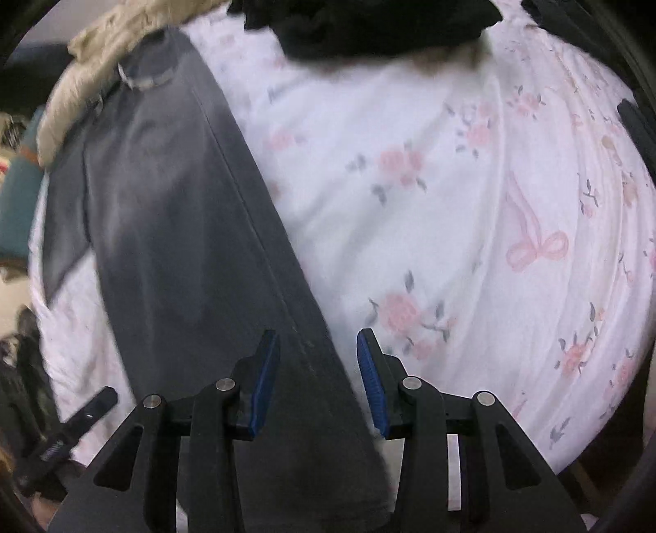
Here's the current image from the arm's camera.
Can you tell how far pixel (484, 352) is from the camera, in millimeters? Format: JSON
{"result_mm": 119}
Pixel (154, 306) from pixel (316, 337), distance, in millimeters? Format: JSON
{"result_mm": 142}
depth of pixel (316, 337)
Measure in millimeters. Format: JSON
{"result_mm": 143}
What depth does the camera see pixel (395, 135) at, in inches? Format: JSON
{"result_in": 5.8}
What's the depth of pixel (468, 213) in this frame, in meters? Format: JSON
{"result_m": 0.131}
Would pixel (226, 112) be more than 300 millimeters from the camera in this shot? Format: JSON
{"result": false}
